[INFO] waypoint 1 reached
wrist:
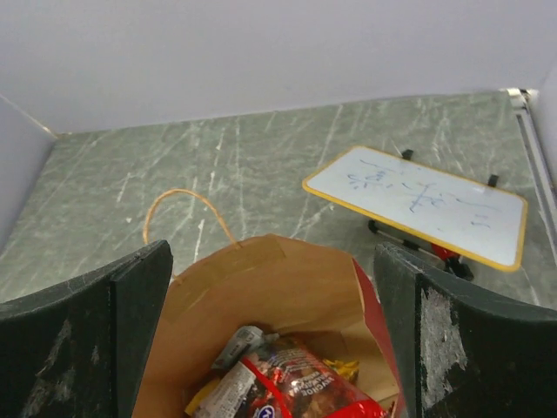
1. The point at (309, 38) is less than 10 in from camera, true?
No
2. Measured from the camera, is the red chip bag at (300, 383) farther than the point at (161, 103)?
No
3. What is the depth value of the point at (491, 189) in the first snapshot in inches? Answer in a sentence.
The point at (491, 189) in the first snapshot appears at a camera distance of 22 in.
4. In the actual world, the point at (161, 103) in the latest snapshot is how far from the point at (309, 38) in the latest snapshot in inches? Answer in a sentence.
The segment joining the point at (161, 103) in the latest snapshot and the point at (309, 38) in the latest snapshot has a length of 15 in.
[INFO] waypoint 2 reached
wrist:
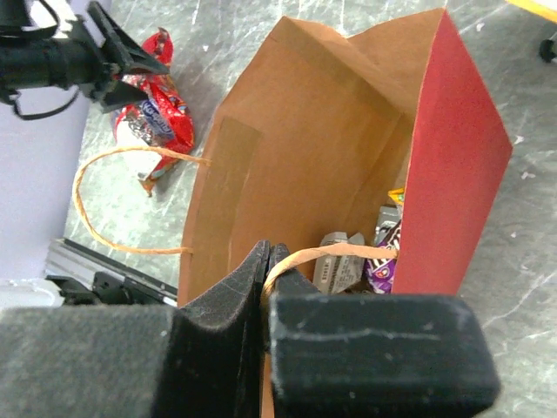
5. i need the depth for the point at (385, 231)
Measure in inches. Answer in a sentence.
The distance between the lens and the point at (385, 231) is 17 in.
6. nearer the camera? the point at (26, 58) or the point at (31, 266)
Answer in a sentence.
In the comparison between the point at (26, 58) and the point at (31, 266), the closer to the camera is the point at (26, 58).
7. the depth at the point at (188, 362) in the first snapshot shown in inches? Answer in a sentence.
Judging by eye, the point at (188, 362) in the first snapshot shown is 17 in from the camera.
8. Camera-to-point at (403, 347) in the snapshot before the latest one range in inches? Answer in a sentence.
From where the picture was taken, the point at (403, 347) in the snapshot before the latest one is about 5 in away.
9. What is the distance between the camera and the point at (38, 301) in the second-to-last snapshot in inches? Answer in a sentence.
In camera coordinates, the point at (38, 301) in the second-to-last snapshot has a depth of 3 in.
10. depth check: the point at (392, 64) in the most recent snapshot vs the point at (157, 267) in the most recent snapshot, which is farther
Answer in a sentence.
Between the point at (157, 267) in the most recent snapshot and the point at (392, 64) in the most recent snapshot, the one that lies farther from the camera is the point at (157, 267) in the most recent snapshot.
